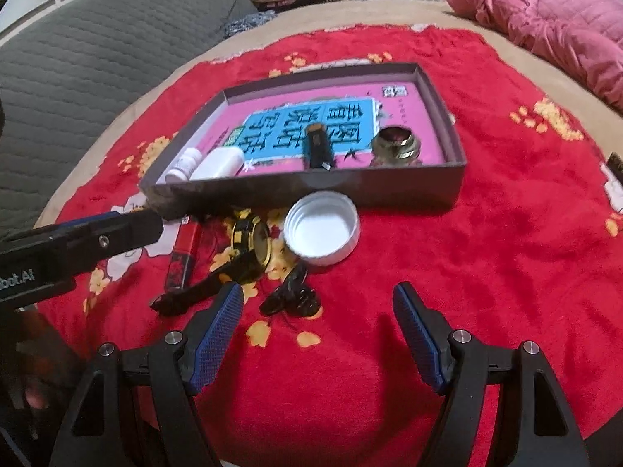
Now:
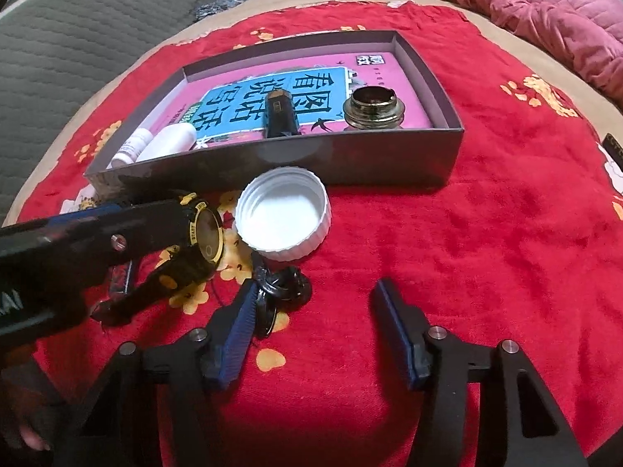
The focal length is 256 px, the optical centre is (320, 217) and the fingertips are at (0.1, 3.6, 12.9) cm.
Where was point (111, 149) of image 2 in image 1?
[161, 164]
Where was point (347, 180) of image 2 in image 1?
[373, 202]
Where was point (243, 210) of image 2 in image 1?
[290, 224]
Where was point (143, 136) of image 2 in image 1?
[193, 155]
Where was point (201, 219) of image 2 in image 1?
[256, 230]
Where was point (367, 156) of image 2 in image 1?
[389, 186]
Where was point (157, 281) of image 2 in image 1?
[216, 279]
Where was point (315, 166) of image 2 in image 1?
[348, 191]
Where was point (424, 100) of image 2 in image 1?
[439, 133]
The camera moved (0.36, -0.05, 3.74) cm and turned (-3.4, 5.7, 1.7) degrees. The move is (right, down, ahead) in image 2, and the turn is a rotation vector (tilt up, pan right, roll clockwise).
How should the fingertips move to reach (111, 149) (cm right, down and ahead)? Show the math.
Same point in image 1: (161, 164)
Lens distortion: too large to triangulate
Depth by eye ≈ 19.2 cm
Right of the camera ≈ -21.7 cm
Down from the camera ≈ -7.1 cm
Offset = (right, down, depth) - fingertips = (-21.7, -7.1, 19.2) - (0.1, 3.6, 12.9) = (-21.8, -10.7, 6.3) cm
Between the fingers? no
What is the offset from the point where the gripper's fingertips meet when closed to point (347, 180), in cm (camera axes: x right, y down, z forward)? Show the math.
Same point in image 1: (373, 202)
Lens distortion: small
Corrected for the turn = (373, 202) rotated by (3.4, -5.7, -1.7) degrees = (346, 186)
Parallax in y = 186 - 180 = 6 px, too small to triangulate
Depth by eye ≈ 14.5 cm
Right of the camera = (x - centre x) × depth / focal length = (347 - 320) × 14.5 / 256 = 1.5 cm
Down from the camera = (y - centre y) × depth / focal length = (180 - 217) × 14.5 / 256 = -2.1 cm
Offset = (right, down, depth) - fingertips = (1.5, -2.1, 14.5) - (0.1, 3.6, 12.9) = (1.4, -5.7, 1.6) cm
Between the fingers? no
